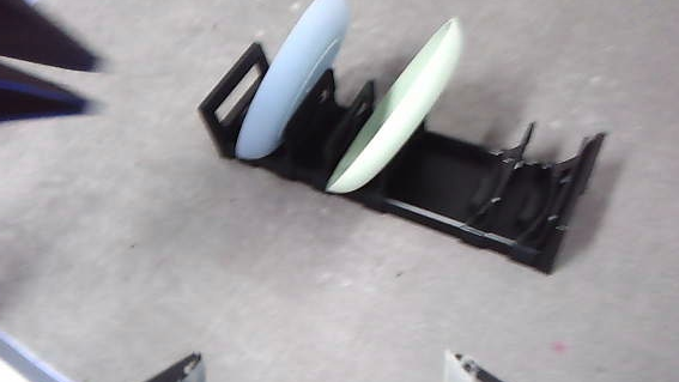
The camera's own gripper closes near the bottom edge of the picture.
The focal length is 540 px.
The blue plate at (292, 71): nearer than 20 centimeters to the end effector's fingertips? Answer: No
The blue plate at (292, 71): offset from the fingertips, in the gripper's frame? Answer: 3.7 centimeters left / 5.8 centimeters up / 39.2 centimeters forward
